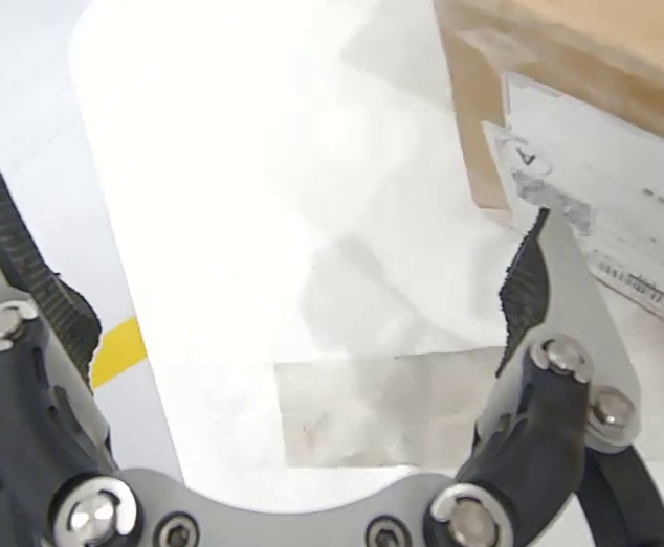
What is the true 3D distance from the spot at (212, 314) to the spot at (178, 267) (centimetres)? approx 3.6 centimetres
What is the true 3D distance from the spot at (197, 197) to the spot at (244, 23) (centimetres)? approx 12.5 centimetres
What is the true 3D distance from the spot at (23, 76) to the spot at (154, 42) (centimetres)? approx 131.6 centimetres
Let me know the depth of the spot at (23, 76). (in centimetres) It's 131.2 centimetres away.
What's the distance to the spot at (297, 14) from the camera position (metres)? It's 0.302 metres away.
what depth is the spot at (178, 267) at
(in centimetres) That's 29.2 centimetres.
